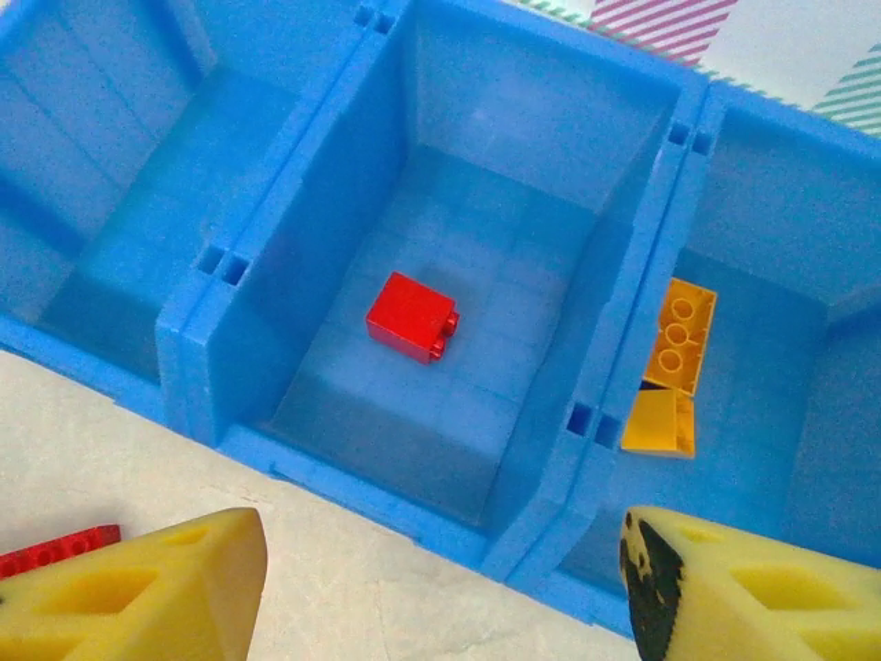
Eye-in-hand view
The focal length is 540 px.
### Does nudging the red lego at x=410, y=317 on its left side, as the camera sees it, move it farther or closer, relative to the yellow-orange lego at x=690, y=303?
closer

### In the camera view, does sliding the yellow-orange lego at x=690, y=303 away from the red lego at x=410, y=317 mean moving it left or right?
right

